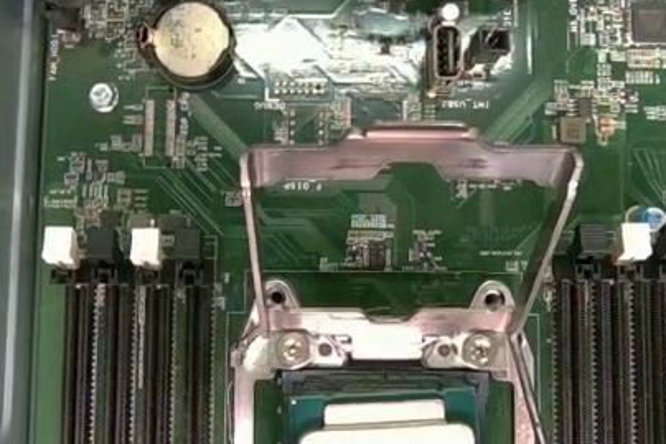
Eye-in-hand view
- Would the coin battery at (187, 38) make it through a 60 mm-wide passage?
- yes
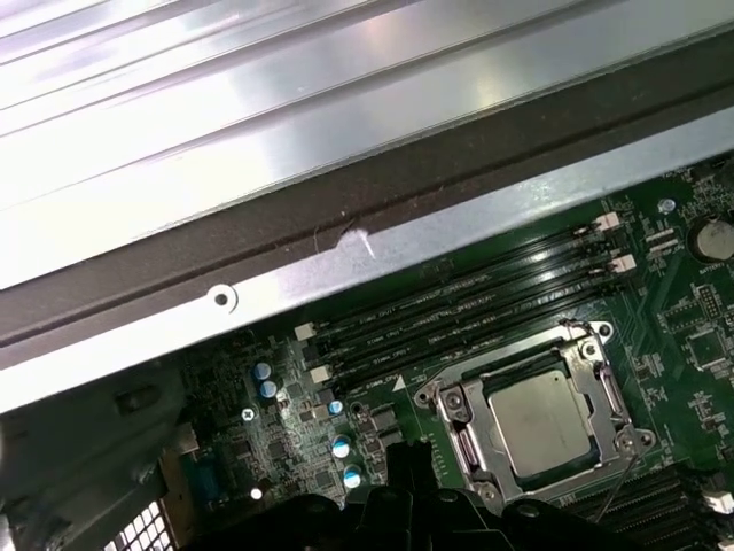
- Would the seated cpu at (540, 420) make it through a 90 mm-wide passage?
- yes
